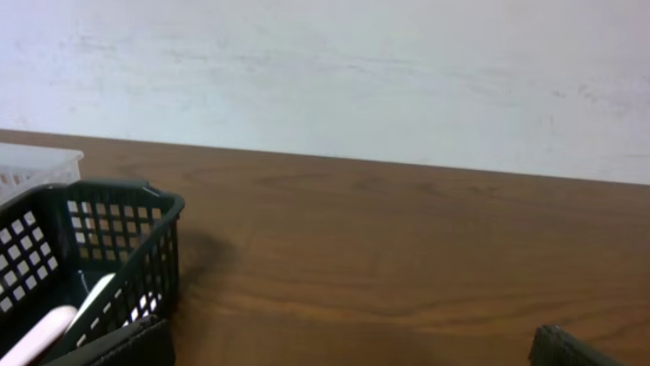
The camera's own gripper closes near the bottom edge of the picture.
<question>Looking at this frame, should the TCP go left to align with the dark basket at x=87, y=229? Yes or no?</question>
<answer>yes</answer>
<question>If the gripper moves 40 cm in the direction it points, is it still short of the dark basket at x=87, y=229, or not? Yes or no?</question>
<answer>no</answer>
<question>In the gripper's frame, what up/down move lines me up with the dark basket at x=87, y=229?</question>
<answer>down 8.0 cm</answer>
